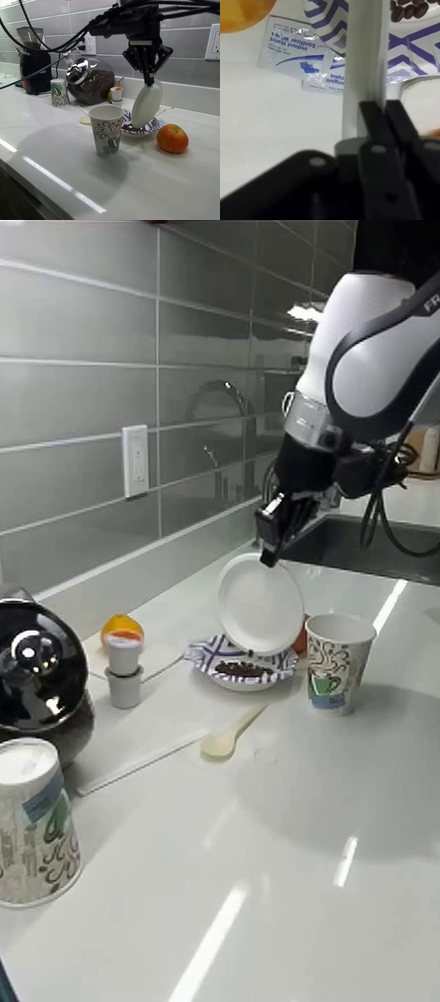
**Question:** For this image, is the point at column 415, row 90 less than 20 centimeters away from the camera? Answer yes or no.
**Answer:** No.

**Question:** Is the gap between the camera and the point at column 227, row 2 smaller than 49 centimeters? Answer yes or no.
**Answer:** Yes.

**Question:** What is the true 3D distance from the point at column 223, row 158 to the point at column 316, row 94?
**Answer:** About 13.0 centimeters.

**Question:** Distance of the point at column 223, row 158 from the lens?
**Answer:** About 44.9 centimeters.

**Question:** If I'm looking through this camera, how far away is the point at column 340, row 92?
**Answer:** About 38.7 centimeters.

